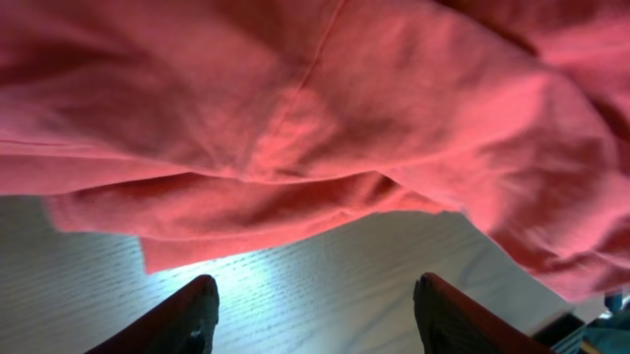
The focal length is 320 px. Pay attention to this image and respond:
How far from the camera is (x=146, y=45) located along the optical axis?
12.8 cm

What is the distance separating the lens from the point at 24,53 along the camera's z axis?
117 mm

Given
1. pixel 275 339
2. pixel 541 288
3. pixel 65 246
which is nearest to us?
pixel 65 246

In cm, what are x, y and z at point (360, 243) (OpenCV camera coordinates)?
(3.3, 5.0, 24.3)

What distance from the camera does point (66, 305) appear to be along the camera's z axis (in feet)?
0.558

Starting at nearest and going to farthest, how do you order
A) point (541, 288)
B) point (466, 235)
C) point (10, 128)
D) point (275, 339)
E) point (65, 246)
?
1. point (10, 128)
2. point (65, 246)
3. point (275, 339)
4. point (466, 235)
5. point (541, 288)

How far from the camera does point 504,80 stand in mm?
128

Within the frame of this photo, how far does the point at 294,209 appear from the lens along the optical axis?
0.557 ft

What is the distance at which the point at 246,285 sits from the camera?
0.213 meters

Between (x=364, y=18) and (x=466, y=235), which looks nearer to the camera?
(x=364, y=18)

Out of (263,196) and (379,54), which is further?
(263,196)

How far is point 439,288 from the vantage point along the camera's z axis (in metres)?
0.080

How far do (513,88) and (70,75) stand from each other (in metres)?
0.175

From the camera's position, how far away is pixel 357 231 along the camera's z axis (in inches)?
9.36

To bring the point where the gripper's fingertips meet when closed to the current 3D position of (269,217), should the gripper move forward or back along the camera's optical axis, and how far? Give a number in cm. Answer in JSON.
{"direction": "forward", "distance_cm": 7.3}

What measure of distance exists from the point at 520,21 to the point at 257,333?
23.9 centimetres

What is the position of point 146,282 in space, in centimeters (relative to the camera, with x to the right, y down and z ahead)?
(-9.9, 6.1, 18.4)

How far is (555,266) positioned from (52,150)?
0.738 ft

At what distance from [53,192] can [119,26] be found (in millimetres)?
72

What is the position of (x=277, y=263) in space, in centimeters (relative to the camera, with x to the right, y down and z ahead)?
(-2.7, 5.8, 21.7)

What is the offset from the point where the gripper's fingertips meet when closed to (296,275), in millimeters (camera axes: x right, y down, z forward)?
(-14, 36, 133)

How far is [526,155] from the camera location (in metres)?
0.143

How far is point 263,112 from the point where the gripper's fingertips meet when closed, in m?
0.082

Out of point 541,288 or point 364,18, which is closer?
point 364,18

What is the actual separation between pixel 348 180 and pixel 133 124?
104 millimetres

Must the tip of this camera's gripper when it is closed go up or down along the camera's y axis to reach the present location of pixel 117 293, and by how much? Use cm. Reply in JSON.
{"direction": "down", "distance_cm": 3.2}
